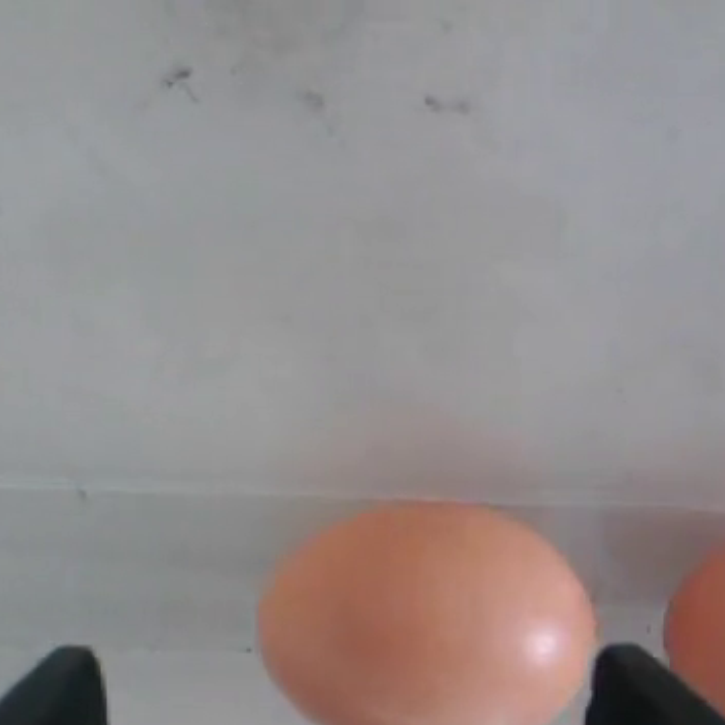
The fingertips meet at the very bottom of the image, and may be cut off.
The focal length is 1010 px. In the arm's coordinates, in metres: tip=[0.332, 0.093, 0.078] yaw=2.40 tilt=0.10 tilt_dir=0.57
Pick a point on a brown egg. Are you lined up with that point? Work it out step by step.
Brown egg: pixel (428, 627)
Where the gripper would land: (357, 430)
Gap right in the image ≈ 0.013 m
Gap up in the image ≈ -0.018 m
Image right, in the arm's axes = (cos(yaw), sin(yaw)) = (cos(2.40), sin(2.40)) = (-0.737, 0.675)
Image up, in the arm's axes = (-sin(yaw), cos(yaw)) = (-0.675, -0.737)
Move = gap right × image right + gap up × image up = 0.013 × (-0.737, 0.675) + (-0.018) × (-0.675, -0.737) = (0.003, 0.022) m
Goal = tip + move = (0.332, 0.093) + (0.003, 0.022) = (0.335, 0.115) m
Length of the move = √(0.003² + 0.022²) = 0.022 m
Lined up (within 0.02 m)? 0.022 ≥ 0.02, so no
